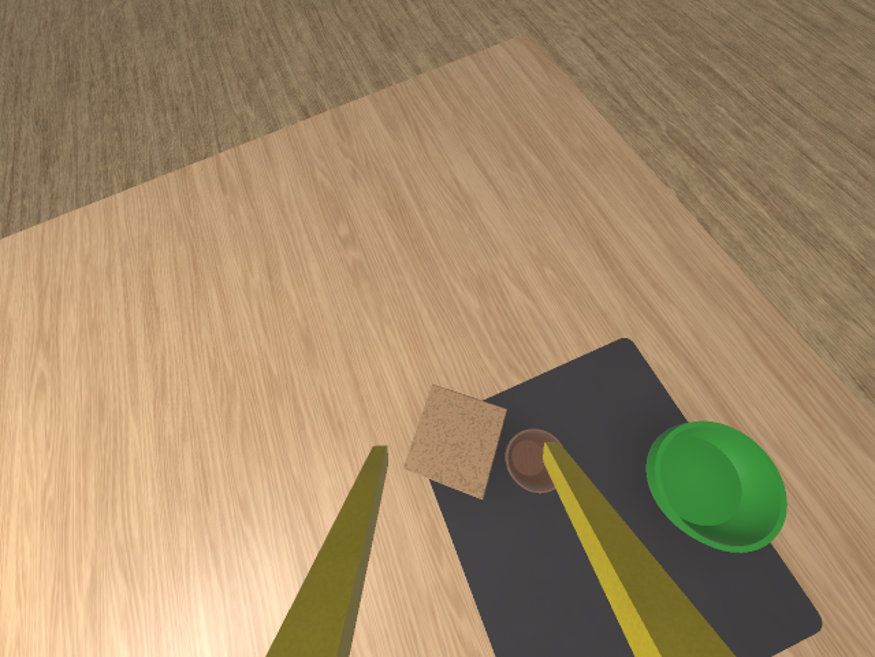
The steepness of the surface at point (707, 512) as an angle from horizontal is 0 deg.
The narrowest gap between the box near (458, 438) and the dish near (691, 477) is 12.2 cm.
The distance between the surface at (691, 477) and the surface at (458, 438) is 20.3 cm.
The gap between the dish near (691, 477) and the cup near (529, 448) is 7.0 cm.
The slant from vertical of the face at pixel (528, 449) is 89 deg.
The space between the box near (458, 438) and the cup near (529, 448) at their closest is 0.8 cm.
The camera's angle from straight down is 20 deg.
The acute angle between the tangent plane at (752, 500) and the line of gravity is 25 deg.
